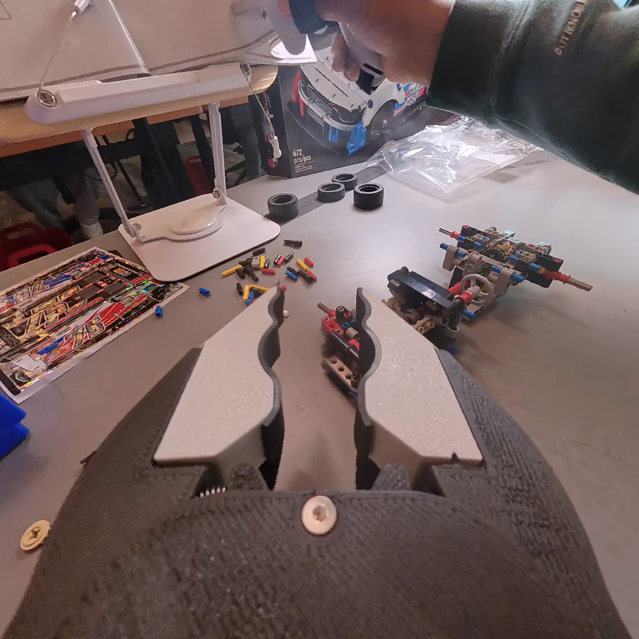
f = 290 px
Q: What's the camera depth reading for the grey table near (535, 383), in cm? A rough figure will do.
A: 20 cm, roughly.
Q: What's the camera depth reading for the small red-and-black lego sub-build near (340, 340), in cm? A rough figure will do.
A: 21 cm, roughly.
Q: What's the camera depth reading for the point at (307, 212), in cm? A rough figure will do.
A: 43 cm, roughly.
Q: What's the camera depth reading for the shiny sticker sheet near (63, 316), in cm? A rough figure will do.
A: 29 cm, roughly.
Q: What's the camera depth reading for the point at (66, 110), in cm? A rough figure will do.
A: 23 cm, roughly.
